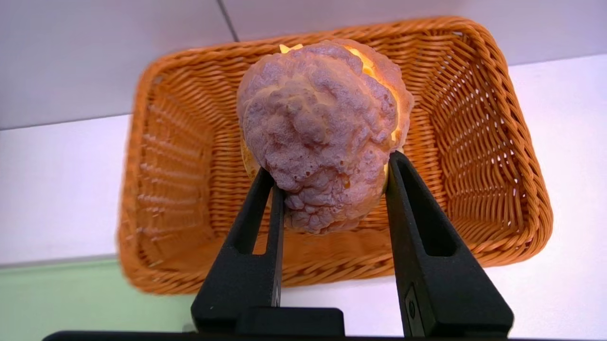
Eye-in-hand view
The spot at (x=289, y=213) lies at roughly 0.108 m from the camera.
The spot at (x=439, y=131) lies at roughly 0.291 m from the camera.
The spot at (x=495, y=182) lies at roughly 0.223 m from the camera.
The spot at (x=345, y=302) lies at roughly 0.271 m from the camera.
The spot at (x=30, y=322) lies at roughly 0.292 m from the camera.
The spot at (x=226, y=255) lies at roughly 0.076 m from the camera.
